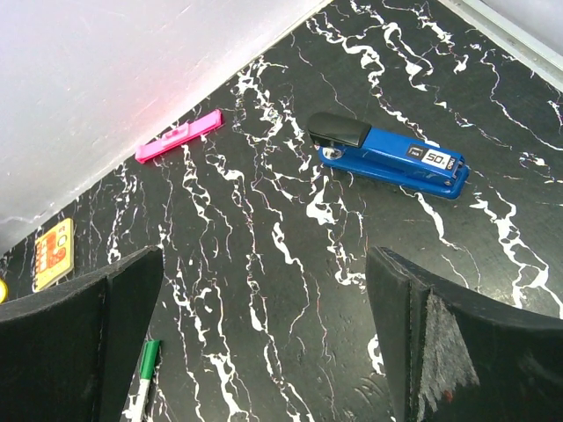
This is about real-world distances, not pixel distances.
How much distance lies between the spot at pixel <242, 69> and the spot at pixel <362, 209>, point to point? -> 32.0 cm
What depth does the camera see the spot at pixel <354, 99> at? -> 40.0 cm
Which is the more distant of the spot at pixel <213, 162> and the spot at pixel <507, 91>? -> The spot at pixel <213, 162>
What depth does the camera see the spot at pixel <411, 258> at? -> 30.1 cm
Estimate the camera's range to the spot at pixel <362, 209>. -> 34.1 cm
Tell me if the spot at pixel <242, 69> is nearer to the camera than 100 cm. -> Yes
